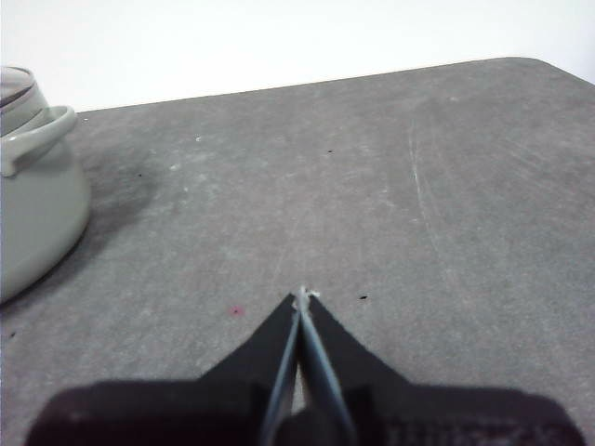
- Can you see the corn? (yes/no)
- No.
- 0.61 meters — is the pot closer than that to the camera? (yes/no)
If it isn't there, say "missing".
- Yes.
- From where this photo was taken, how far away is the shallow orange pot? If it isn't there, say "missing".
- missing
